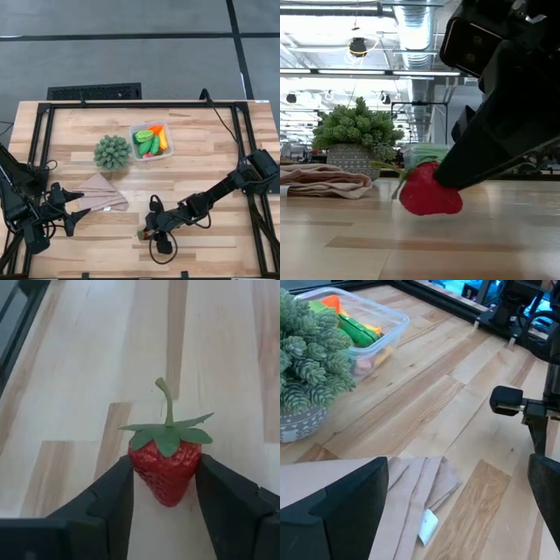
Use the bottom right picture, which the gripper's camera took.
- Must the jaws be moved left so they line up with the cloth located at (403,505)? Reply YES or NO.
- YES
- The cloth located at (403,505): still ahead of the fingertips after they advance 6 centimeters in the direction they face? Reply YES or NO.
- YES
